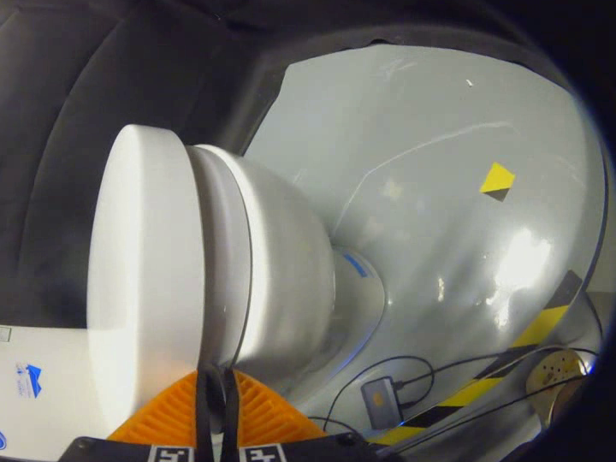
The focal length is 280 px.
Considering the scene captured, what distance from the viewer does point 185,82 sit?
0.667 m

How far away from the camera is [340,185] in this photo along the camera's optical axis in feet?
1.757

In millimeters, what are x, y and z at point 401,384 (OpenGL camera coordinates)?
(142, -218, -305)

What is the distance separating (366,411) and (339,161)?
19.64 inches

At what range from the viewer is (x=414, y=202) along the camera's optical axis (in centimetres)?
41.2

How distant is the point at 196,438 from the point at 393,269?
0.378 meters

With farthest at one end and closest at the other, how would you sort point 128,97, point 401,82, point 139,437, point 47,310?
point 47,310 → point 128,97 → point 401,82 → point 139,437

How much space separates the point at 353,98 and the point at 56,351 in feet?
2.734

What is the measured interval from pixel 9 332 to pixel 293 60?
111.2cm

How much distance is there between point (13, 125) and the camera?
14.28 inches

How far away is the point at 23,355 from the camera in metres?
0.243

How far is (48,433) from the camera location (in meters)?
0.161

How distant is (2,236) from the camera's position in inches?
18.02

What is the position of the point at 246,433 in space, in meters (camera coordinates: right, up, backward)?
(-0.014, -0.078, -0.070)

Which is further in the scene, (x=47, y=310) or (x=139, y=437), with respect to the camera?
(x=47, y=310)

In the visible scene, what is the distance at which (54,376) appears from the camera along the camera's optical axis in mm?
259

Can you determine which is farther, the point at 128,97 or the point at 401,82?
the point at 128,97

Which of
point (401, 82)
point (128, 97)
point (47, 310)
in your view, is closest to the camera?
point (401, 82)

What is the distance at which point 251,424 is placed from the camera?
0.250ft

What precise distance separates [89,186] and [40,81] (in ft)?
1.349

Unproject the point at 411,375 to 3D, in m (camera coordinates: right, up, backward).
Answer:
(0.153, -0.204, -0.309)

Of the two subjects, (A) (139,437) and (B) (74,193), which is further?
(B) (74,193)

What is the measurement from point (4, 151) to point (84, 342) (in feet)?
2.054
